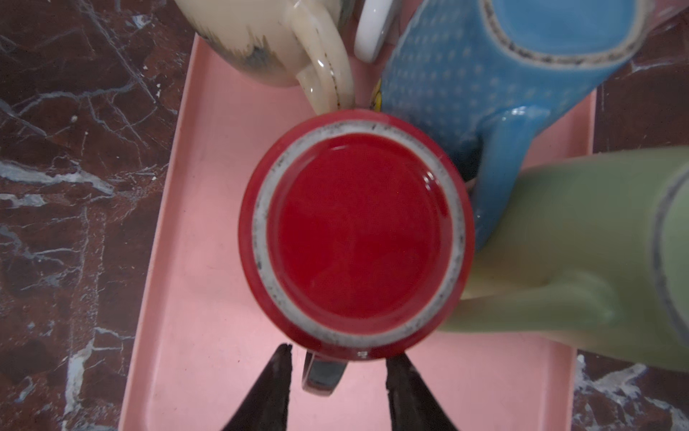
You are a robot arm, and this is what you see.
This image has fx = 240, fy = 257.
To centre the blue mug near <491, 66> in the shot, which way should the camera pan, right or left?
Right.
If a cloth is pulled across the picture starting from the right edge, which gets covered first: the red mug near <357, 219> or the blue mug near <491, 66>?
The blue mug.
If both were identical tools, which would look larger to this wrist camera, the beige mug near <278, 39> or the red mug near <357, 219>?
The red mug.
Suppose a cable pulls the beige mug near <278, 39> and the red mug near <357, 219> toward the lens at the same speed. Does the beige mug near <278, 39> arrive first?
No.
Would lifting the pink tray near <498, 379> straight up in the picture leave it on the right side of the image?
Yes.
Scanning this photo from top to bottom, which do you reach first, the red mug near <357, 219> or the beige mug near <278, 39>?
The beige mug.
